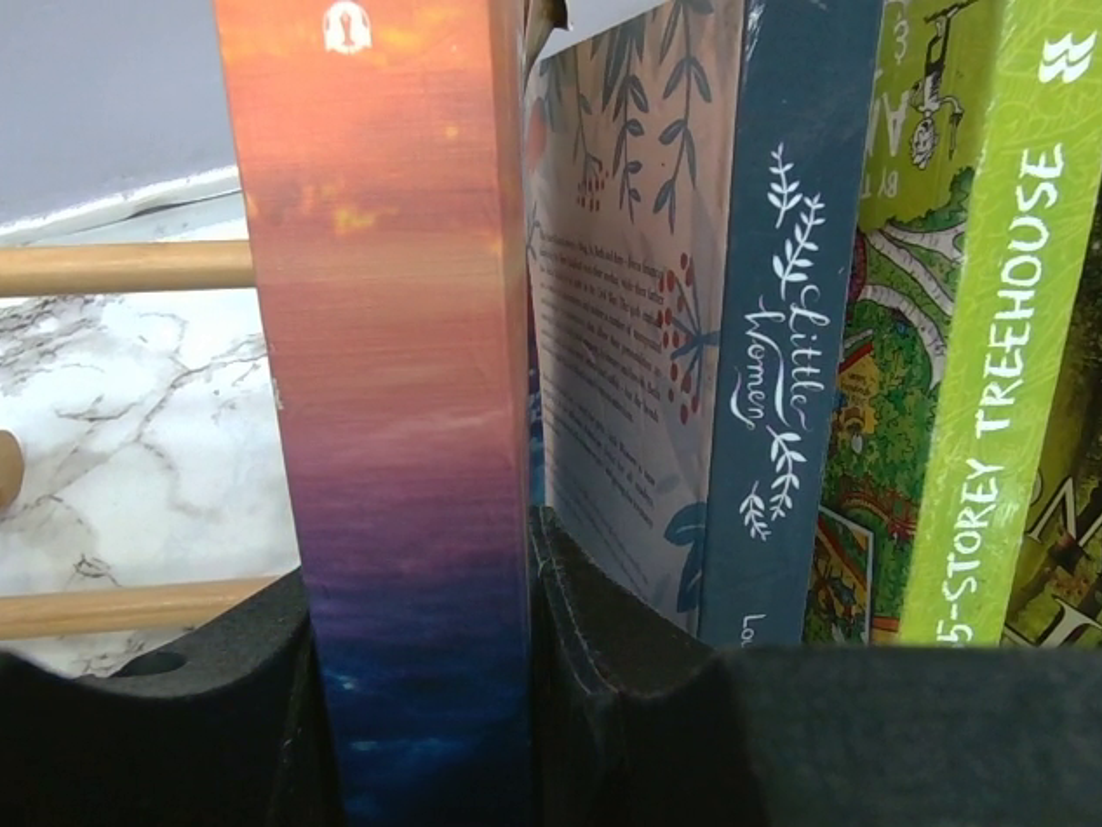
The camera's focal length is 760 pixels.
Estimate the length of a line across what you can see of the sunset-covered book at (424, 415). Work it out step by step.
Physical size ≈ 2.5 cm
Endpoints: (279, 418), (526, 414)
Size in pixels = √((526 − 279)² + (418 − 414)²) = 247 px
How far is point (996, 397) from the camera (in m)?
0.126
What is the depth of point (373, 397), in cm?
7.5
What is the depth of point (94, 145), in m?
0.364
